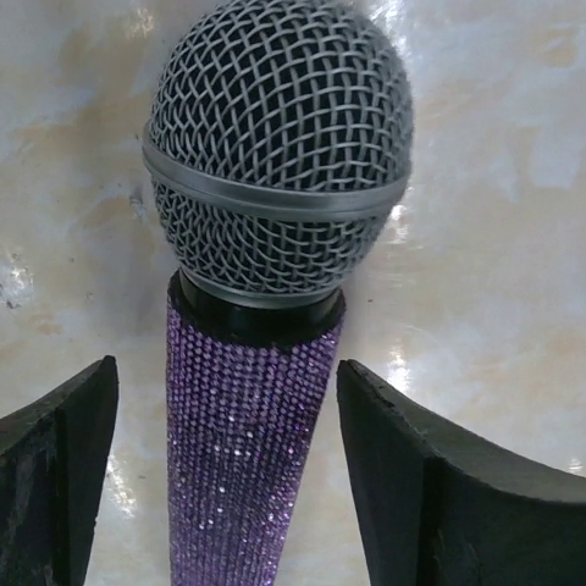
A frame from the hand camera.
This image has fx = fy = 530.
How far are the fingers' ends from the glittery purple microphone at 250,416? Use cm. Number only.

2.8

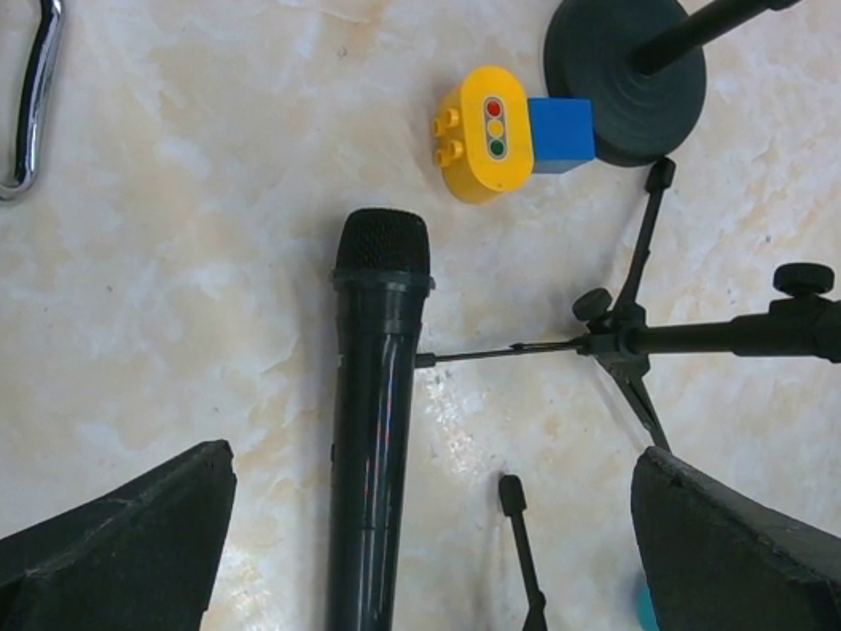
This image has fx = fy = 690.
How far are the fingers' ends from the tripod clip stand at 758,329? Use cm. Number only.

19.9

